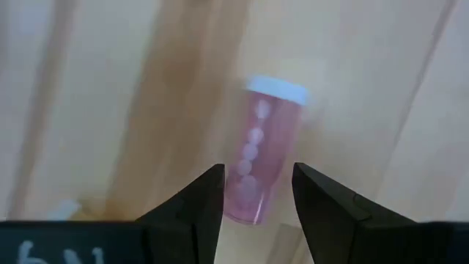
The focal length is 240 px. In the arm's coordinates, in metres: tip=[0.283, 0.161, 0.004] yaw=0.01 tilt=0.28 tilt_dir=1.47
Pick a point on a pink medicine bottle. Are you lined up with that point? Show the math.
Pink medicine bottle: pixel (258, 149)
Spot straight below the gripper: (258, 169)
Offset right in the image ≈ -0.001 m
Offset up in the image ≈ 0.010 m
Image right, in the arm's axes = (cos(yaw), sin(yaw)) = (cos(0.01), sin(0.01)) = (1.000, 0.010)
Image up, in the arm's axes = (-sin(yaw), cos(yaw)) = (-0.010, 1.000)
Move = offset right × image right + offset up × image up = -0.001 × (1.000, 0.010) + 0.010 × (-0.010, 1.000) = (-0.001, 0.010) m
Goal = tip + move = (0.283, 0.161) + (-0.001, 0.010) = (0.282, 0.171) m
Distance to move = √((-0.001)² + 0.010²) = 0.010 m
Lined up (within 0.02 m)? 0.010 < 0.02, so yes
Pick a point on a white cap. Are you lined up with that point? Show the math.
White cap: pixel (277, 89)
Spot straight below the gripper: (258, 169)
Offset right in the image ≈ 0.008 m
Offset up in the image ≈ 0.040 m
Image right, in the arm's axes = (cos(yaw), sin(yaw)) = (cos(0.01), sin(0.01)) = (1.000, 0.010)
Image up, in the arm's axes = (-sin(yaw), cos(yaw)) = (-0.010, 1.000)
Move = offset right × image right + offset up × image up = 0.008 × (1.000, 0.010) + 0.040 × (-0.010, 1.000) = (0.008, 0.040) m
Goal = tip + move = (0.283, 0.161) + (0.008, 0.040) = (0.291, 0.201) m
Distance to move = √(0.008² + 0.040²) = 0.041 m
Lined up (within 0.02 m)? 0.041 ≥ 0.02, so no
